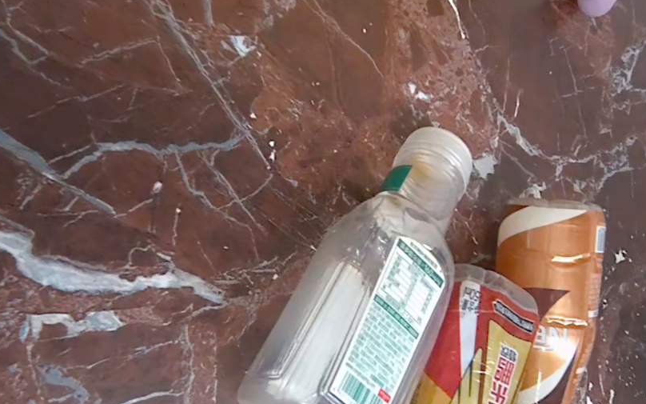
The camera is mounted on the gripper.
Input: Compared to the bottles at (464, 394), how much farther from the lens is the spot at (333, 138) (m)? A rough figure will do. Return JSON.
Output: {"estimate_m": 0.05}
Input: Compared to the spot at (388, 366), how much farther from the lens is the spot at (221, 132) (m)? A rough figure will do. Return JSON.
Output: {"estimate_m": 0.05}
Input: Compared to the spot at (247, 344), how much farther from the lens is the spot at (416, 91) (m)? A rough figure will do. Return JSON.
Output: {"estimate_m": 0.07}
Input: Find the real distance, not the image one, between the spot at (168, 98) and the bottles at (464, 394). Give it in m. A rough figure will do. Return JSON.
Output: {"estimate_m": 0.19}
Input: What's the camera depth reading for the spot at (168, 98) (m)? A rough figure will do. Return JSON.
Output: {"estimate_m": 0.25}
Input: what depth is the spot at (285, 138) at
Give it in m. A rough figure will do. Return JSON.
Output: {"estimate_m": 0.28}
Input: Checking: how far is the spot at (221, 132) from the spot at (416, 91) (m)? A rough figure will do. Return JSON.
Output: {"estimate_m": 0.13}
